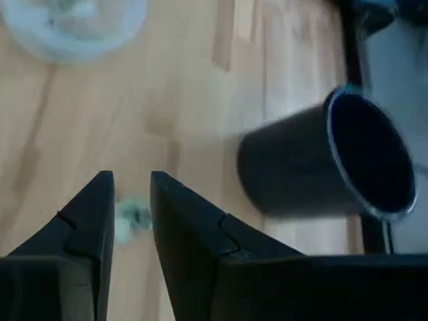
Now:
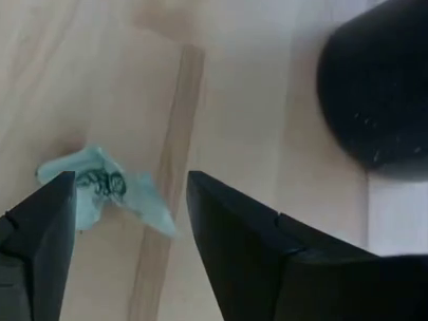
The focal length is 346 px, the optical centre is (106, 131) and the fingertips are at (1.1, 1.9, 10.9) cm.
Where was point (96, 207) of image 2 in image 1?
[132, 230]
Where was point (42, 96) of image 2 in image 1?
[100, 166]
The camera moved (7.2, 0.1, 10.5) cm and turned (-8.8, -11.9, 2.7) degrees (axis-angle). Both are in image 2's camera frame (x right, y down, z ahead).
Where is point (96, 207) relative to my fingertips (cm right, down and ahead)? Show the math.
In image 1: (132, 230)
Lens distortion: small
Corrected for the turn = (132, 230) rotated by (8.8, 11.9, -2.7) degrees = (208, 174)
Disparity in x = 208 - 96 = 112 px
Pixels from centre = 208 - 106 = 102 px
Depth = (focal length * move right - pixels from centre * move ahead) / disparity = (346 * 7.2 - 102 * 10.5) / 112 = (2491.2 - 1071) / 112 = 1420.2 / 112 = 12.7 cm
Right of the camera = (x - centre x) * depth / focal length = (96 - 106) * 12.7 / 346 = -0.4 cm
Down from the camera = (y - centre y) * depth / focal length = (207 - 131) * 12.7 / 346 = 2.8 cm
Offset = (right, down, depth) - fingertips = (-0.4, 2.8, 12.7) - (1.1, 1.9, 10.9) = (-1.5, 0.9, 1.8) cm
Between the fingers? maybe
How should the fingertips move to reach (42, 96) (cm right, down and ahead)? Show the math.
In image 1: (100, 166)
Lens distortion: small
Corrected for the turn = (100, 166) rotated by (8.8, 11.9, -2.7) degrees = (173, 111)
Disparity in x = 173 - 42 = 131 px
Pixels from centre = 173 - 106 = 67 px
Depth = (focal length * move right - pixels from centre * move ahead) / disparity = (346 * 7.2 - 67 * 10.5) / 131 = (2491.2 - 703.5) / 131 = 1787.7 / 131 = 13.6 cm
Right of the camera = (x - centre x) * depth / focal length = (42 - 106) * 13.6 / 346 = -2.5 cm
Down from the camera = (y - centre y) * depth / focal length = (96 - 131) * 13.6 / 346 = -1.4 cm
Offset = (right, down, depth) - fingertips = (-2.5, -1.4, 13.6) - (1.1, 1.9, 10.9) = (-3.6, -3.3, 2.7) cm
Between the fingers? no
